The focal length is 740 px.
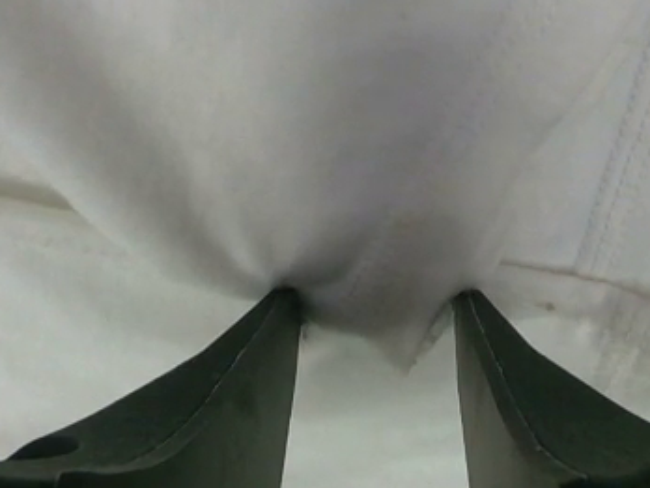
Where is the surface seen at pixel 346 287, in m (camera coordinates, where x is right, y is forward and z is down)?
(0.005, 0.150, 0.009)

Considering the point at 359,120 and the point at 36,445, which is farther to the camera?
the point at 359,120

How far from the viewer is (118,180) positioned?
14.1 centimetres

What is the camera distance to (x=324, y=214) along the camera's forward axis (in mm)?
142

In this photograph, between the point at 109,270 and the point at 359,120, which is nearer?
the point at 359,120

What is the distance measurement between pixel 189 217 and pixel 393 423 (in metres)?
0.068

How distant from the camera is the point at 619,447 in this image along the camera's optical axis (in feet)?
0.233

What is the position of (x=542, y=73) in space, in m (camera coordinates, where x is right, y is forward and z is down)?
(0.037, 0.121, -0.029)

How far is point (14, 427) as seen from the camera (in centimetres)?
18.3

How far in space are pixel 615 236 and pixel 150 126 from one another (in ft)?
0.296

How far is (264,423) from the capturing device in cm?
11.8

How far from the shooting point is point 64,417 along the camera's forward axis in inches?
7.09

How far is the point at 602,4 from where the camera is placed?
0.114 metres

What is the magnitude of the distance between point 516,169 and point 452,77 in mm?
21

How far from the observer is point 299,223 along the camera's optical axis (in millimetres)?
144

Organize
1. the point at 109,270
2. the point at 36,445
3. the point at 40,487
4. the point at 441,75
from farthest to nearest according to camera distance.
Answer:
the point at 109,270 → the point at 441,75 → the point at 36,445 → the point at 40,487

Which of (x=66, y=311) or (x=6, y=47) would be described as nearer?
(x=6, y=47)

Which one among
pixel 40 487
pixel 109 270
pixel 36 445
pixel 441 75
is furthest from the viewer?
pixel 109 270

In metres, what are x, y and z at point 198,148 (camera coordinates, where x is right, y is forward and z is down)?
(-0.023, 0.138, -0.018)

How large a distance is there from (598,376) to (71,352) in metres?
0.115

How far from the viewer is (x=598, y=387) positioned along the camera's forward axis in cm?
15.7

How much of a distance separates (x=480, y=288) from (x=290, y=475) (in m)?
0.076
